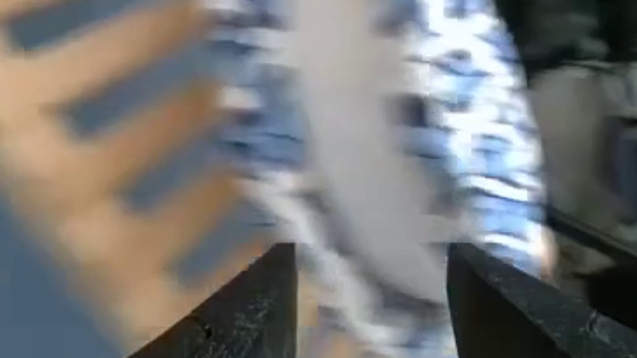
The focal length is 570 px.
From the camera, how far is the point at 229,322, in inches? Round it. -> The point at 229,322 sits about 3 inches away.
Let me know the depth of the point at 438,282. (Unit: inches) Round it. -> The depth is 6 inches.
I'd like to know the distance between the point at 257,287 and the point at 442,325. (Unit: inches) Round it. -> About 4 inches.
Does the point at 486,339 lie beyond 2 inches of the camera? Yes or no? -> yes
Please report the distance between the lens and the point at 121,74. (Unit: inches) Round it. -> About 7 inches from the camera.
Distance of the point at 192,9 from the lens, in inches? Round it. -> 9 inches.
